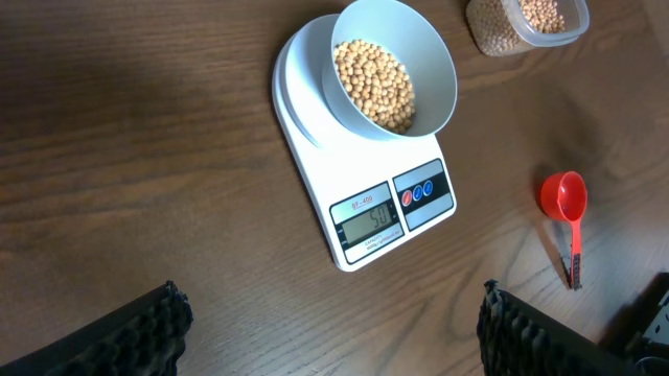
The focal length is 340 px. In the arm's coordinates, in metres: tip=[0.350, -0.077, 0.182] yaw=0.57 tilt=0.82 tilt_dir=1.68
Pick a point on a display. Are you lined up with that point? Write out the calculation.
Display: at (374, 218)
Spot straight below the gripper: (227, 285)
Gap right in the picture: about 0.122 m
Gap up in the picture: about 0.061 m
Picture right, in the arm's axes = (cos(yaw), sin(yaw)) = (cos(0.57), sin(0.57)) = (0.842, 0.540)
Picture up, in the arm's axes = (-sin(yaw), cos(yaw)) = (-0.540, 0.842)
Move = gap right * picture right + gap up * picture up = 0.122 * (0.842, 0.540) + 0.061 * (-0.540, 0.842) = (0.070, 0.117) m
Target = tip + move = (0.350, -0.077) + (0.070, 0.117) = (0.420, 0.040) m
Distance to move = sqrt(0.070^2 + 0.117^2) = 0.136 m
Lined up (within 0.02 m)? 0.136 >= 0.02, so no
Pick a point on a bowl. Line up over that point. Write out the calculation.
Bowl: at (377, 21)
Spot straight below the gripper: (227, 285)
Gap right in the picture: about 0.096 m
Gap up in the picture: about 0.225 m
Picture right, in the arm's axes = (cos(yaw), sin(yaw)) = (cos(0.57), sin(0.57)) = (0.842, 0.540)
Picture up, in the arm's axes = (-sin(yaw), cos(yaw)) = (-0.540, 0.842)
Move = gap right * picture right + gap up * picture up = 0.096 * (0.842, 0.540) + 0.225 * (-0.540, 0.842) = (-0.041, 0.241) m
Target = tip + move = (0.350, -0.077) + (-0.041, 0.241) = (0.309, 0.164) m
Distance to move = sqrt((-0.041)^2 + 0.241^2) = 0.244 m
Lined up to begin with (within 0.02 m)? 0.244 >= 0.02, so no
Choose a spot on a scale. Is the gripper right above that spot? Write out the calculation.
Scale: at (377, 182)
Spot straight below the gripper: (227, 285)
Gap right in the picture: about 0.123 m
Gap up in the picture: about 0.094 m
Picture right, in the arm's axes = (cos(yaw), sin(yaw)) = (cos(0.57), sin(0.57)) = (0.842, 0.540)
Picture up, in the arm's axes = (-sin(yaw), cos(yaw)) = (-0.540, 0.842)
Move = gap right * picture right + gap up * picture up = 0.123 * (0.842, 0.540) + 0.094 * (-0.540, 0.842) = (0.053, 0.146) m
Target = tip + move = (0.350, -0.077) + (0.053, 0.146) = (0.403, 0.069) m
Distance to move = sqrt(0.053^2 + 0.146^2) = 0.155 m
Lined up (within 0.02 m)? 0.155 >= 0.02, so no
